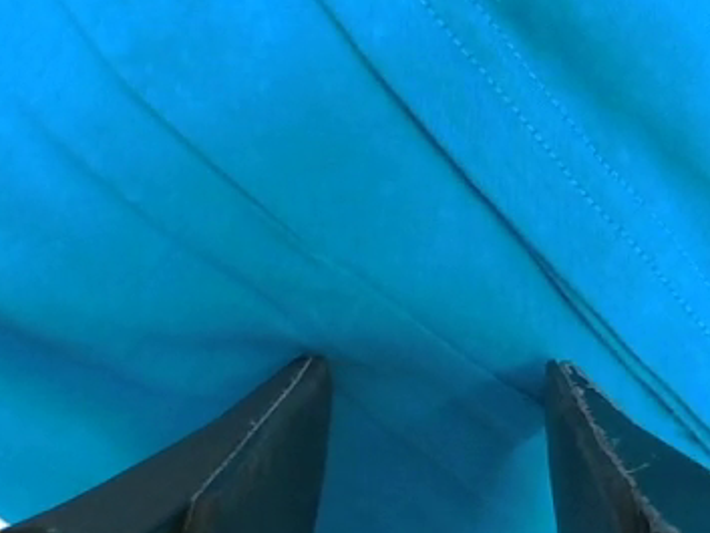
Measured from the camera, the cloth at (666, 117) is 15 cm away.
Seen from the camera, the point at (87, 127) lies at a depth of 14 cm.
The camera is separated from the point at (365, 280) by 15 cm.
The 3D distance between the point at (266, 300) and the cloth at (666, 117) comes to 9 cm.
